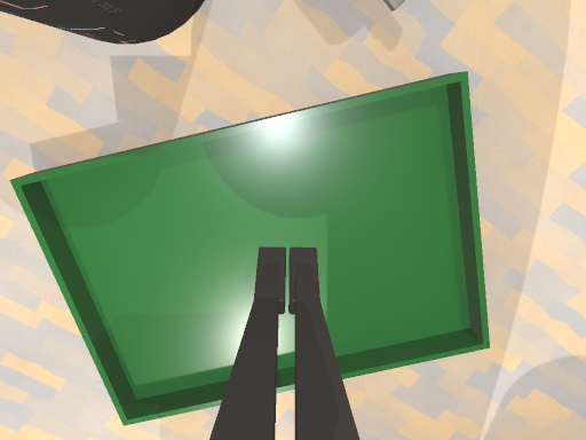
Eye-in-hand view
**farther from camera: point (182,5) or point (286,299)?
A: point (286,299) B: point (182,5)**
A

**Where along the depth axis is point (118,224), counting from the camera?
A: 315 mm B: 162 mm C: 83 mm**
B

**How far away does point (469,281) sit from the point where this was shot?
A: 308 mm B: 171 mm**
B

**How much distance lies between point (182,5) and the tray @ (295,183), point to point?
A: 218 mm B: 152 mm C: 74 mm D: 106 mm**
C

**What's the distance from my viewpoint to the tray @ (295,183)?
A: 321 mm B: 160 mm C: 39 mm D: 79 mm**
B

**Please report the distance between the lens and point (134,210).
A: 225 mm B: 316 mm C: 115 mm D: 161 mm**
D

